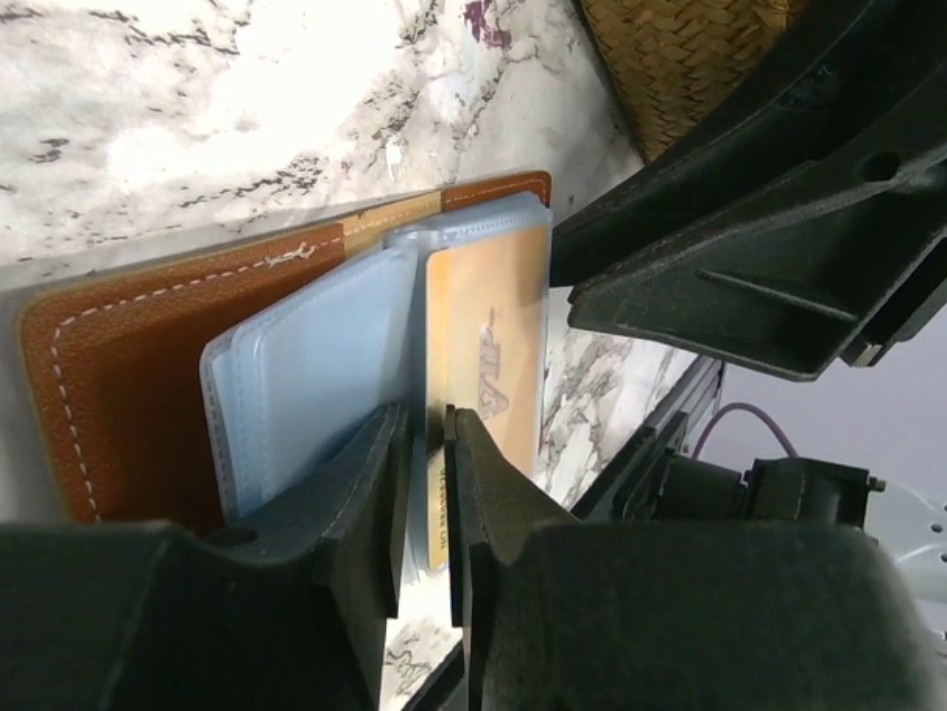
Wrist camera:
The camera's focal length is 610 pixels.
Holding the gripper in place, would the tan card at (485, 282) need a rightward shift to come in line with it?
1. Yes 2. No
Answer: 2.
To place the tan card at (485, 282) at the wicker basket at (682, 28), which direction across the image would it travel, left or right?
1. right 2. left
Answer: 1.
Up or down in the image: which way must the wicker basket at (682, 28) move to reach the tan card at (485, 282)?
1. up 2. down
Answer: 2.
